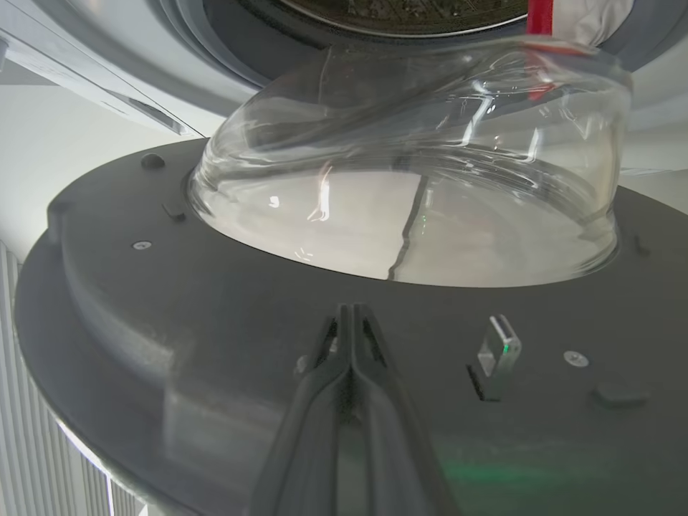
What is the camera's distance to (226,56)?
0.223 m

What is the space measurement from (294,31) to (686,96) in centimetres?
31.3

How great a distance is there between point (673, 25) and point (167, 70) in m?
0.342

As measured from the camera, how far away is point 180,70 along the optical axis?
251mm

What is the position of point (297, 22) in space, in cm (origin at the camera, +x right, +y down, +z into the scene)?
(-4.2, -21.2, 30.6)

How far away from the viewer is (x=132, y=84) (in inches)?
10.32

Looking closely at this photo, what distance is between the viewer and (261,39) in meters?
0.267

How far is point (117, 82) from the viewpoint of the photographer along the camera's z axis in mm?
262

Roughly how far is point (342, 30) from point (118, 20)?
0.219 metres

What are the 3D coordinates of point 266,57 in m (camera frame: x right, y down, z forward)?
(-0.062, -0.160, 0.273)

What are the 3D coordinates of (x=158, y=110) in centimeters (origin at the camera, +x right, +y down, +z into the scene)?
(-19.1, -15.3, 35.0)

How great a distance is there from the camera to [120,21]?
0.180 metres

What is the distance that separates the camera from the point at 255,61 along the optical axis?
0.254 m

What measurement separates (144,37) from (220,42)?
45 millimetres

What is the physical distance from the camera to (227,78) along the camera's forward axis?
10.49 inches

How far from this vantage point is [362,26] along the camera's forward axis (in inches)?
13.55
